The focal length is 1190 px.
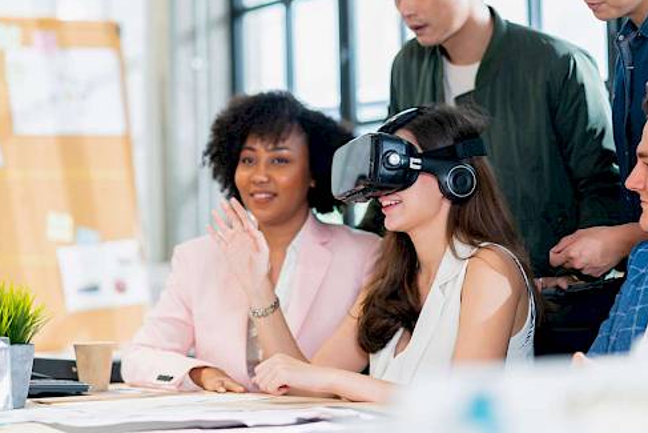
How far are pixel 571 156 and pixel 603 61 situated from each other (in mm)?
1152

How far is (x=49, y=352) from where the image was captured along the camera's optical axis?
5.28 metres

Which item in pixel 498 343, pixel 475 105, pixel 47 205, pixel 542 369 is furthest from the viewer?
pixel 47 205

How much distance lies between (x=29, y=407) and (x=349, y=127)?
1.36 metres

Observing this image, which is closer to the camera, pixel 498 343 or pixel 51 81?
pixel 498 343

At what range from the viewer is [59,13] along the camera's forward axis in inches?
231

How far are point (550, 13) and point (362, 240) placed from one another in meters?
1.58

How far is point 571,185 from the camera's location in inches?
119

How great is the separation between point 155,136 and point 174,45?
0.48 meters

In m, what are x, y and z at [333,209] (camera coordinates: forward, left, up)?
(3.27, -0.03, 0.02)

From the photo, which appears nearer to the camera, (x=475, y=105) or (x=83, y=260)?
(x=475, y=105)

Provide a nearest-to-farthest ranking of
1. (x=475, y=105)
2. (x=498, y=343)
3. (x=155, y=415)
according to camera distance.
(x=155, y=415) → (x=498, y=343) → (x=475, y=105)

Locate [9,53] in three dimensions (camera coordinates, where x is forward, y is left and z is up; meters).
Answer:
(5.41, 1.44, 0.74)

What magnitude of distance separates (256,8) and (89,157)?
3.90 feet

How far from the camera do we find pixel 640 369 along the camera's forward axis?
71cm

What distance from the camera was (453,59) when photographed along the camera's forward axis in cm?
321

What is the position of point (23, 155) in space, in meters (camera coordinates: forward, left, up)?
(5.42, 1.38, 0.28)

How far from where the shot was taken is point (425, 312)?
2.50m

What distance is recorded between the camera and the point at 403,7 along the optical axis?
3.14 meters

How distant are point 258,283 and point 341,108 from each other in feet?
8.89

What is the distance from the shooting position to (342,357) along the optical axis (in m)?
2.71

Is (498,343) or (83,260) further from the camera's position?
(83,260)

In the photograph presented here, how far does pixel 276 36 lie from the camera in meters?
5.97
